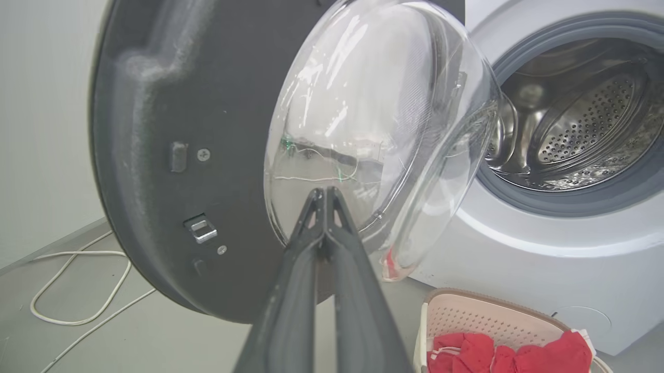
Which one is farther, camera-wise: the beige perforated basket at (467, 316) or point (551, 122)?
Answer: point (551, 122)
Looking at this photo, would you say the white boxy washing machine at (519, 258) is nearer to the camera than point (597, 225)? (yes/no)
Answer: no
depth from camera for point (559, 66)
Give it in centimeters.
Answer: approximately 64.4 cm
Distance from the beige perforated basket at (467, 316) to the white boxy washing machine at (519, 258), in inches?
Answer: approximately 6.5 in
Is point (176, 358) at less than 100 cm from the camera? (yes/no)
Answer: yes
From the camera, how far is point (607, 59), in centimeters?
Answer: approximately 57.6 cm
